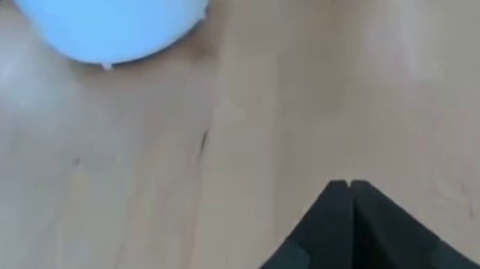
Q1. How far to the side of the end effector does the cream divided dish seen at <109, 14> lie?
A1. 14.2 cm left.

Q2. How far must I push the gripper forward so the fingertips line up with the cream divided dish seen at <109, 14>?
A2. 22.7 cm.

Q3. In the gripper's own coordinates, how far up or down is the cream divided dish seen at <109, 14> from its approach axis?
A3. 2.3 cm up.

